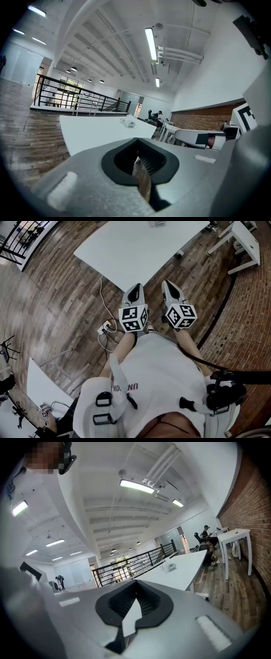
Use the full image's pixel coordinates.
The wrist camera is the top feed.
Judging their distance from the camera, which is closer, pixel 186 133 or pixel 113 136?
pixel 186 133

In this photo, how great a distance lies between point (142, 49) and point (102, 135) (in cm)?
311.4

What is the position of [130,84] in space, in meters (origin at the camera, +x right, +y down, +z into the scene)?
(-0.500, -1.949, 5.259)

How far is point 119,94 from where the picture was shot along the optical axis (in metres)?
5.16

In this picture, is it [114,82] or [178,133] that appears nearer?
[178,133]

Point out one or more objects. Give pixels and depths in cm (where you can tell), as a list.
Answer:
- small pale wet-wipe pack (128, 122): 63.6 cm
- black metal railing (68, 95)

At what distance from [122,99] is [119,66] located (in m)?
2.52

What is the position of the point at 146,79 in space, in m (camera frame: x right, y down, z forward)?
(0.808, -2.176, 4.790)

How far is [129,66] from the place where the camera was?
3761mm

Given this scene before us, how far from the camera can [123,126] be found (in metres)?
0.61

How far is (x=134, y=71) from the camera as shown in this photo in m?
4.24

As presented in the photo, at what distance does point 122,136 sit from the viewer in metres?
0.42

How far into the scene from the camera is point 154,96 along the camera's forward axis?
15.944 feet

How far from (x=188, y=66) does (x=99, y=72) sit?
6200mm

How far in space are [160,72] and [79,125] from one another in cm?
303.4

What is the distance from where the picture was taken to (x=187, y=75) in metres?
2.42

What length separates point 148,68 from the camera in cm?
340.8

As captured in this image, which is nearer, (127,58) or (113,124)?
(113,124)
